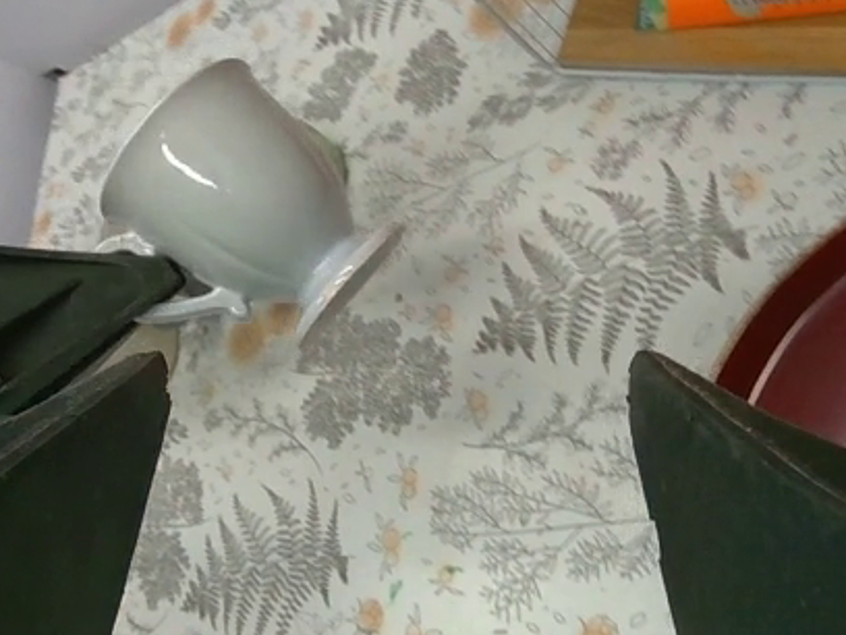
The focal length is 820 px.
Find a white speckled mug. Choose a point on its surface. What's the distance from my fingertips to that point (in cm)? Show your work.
Where the fingertips would meet: at (395, 371), depth ≈ 14.9 cm
White speckled mug: at (224, 185), depth ≈ 29.5 cm
Ahead = object depth - fingertip depth = 29.5 - 14.9 = 14.6 cm
Right of the fingertips ≈ -6.3 cm
Down from the fingertips ≈ -4.8 cm
Total distance = √(ahead² + right² + down²) = √(14.6² + (-6.3)² + (-4.8)²) = 16.6 cm
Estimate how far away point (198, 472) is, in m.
0.587
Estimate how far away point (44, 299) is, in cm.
29.9
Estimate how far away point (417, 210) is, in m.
0.519
